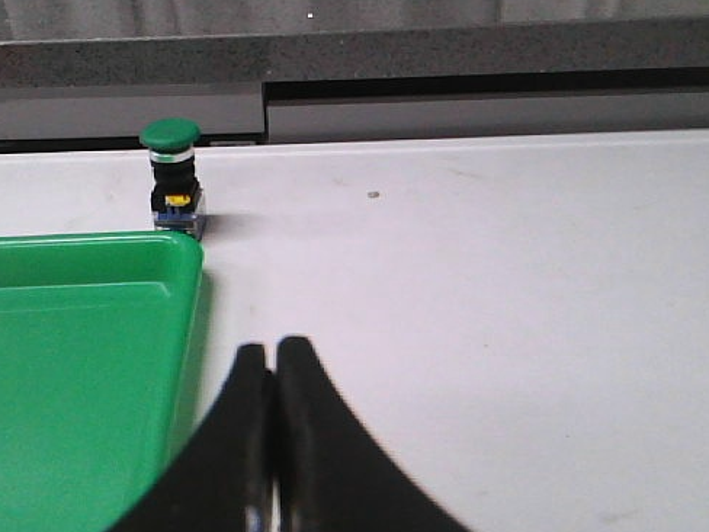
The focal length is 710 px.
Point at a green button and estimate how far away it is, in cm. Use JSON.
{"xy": [172, 135], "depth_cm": 44.9}
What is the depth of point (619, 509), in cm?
29.0
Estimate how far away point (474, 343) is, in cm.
37.9
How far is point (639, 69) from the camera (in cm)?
55.5
